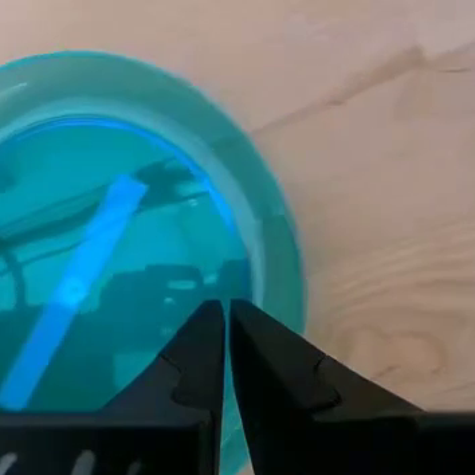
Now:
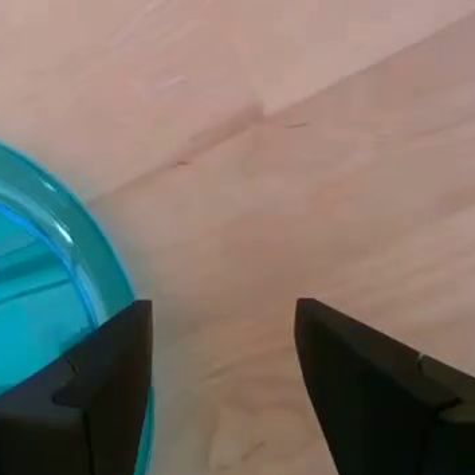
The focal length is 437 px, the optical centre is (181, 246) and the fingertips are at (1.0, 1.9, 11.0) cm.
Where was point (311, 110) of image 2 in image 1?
[473, 56]
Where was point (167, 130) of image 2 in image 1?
[323, 70]
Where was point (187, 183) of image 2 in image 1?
[341, 121]
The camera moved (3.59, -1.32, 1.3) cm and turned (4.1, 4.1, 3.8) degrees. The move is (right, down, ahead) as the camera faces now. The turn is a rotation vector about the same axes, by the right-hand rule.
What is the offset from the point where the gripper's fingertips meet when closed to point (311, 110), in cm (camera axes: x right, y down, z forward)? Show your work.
Match in image 1: (473, 56)
Lens distortion: small
Corrected for the turn = (473, 56) rotated by (-4.1, -4.1, -3.8) degrees = (411, 83)
Disparity in x = 411 − 311 = 100 px
Pixels from centre = 411 − 181 = 230 px
Depth = (focal length × move right − pixels from centre × move ahead) / disparity = (437 × 3.59 − 230 × 1.3) / 100 = (1568.83 − 299) / 100 = 1269.83 / 100 = 12.7 cm
Right of the camera = (x − centre x) × depth / focal length = (311 − 181) × 12.7 / 437 = 3.8 cm
Down from the camera = (y − centre y) × depth / focal length = (110 − 246) × 12.7 / 437 = -4.0 cm
From the fingertips = (right, down, depth) − fingertips = (3.8, -4.0, 12.7) − (1.0, 1.9, 11.0) = (2.8, -5.9, 1.7) cm
Between the fingers? no
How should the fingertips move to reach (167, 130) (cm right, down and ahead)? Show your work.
Match in image 1: (323, 70)
Lens distortion: small
Corrected for the turn = (323, 70) rotated by (-4.1, -4.1, -3.8) degrees = (276, 101)
Disparity in x = 276 − 167 = 109 px
Pixels from centre = 276 − 181 = 95 px
Depth = (focal length × move right − pixels from centre × move ahead) / disparity = (437 × 3.59 − 95 × 1.3) / 109 = (1568.83 − 123.5) / 109 = 1445.33 / 109 = 13.3 cm
Right of the camera = (x − centre x) × depth / focal length = (167 − 181) × 13.3 / 437 = -0.4 cm
Down from the camera = (y − centre y) × depth / focal length = (130 − 246) × 13.3 / 437 = -3.5 cm
From the fingertips = (right, down, depth) − fingertips = (-0.4, -3.5, 13.3) − (1.0, 1.9, 11.0) = (-1.4, -5.4, 2.3) cm
Between the fingers? no
